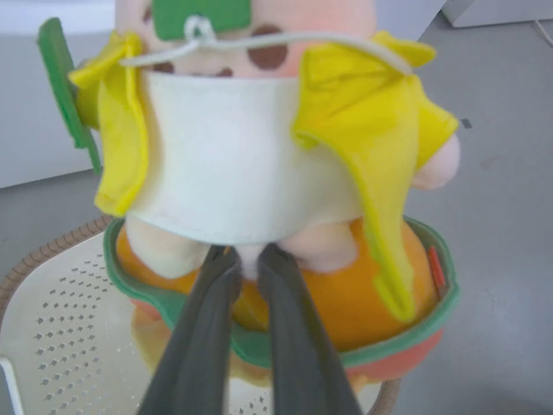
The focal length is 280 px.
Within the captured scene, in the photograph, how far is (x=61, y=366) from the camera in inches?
9.55

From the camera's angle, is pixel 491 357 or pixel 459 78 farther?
pixel 459 78

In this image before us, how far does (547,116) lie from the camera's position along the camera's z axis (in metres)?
0.553

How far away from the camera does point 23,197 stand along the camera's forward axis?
376 millimetres

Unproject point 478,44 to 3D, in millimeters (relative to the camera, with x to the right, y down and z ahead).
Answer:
(433, -351, 603)

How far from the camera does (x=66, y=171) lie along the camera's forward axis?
375mm

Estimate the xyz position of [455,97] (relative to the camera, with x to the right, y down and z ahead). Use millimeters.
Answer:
(337, -208, 540)

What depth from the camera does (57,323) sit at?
0.250m

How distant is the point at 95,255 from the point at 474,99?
0.672 metres

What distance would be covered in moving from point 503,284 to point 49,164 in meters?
0.660

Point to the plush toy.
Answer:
(237,150)

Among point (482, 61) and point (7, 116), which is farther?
point (482, 61)

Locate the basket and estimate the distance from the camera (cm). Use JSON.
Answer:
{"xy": [64, 323], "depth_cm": 25.8}

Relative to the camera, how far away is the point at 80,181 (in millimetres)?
392

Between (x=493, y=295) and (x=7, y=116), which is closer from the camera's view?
(x=7, y=116)

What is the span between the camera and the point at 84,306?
293 millimetres

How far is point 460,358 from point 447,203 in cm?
22.2

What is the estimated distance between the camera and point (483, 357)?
0.388m

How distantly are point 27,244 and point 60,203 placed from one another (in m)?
0.070
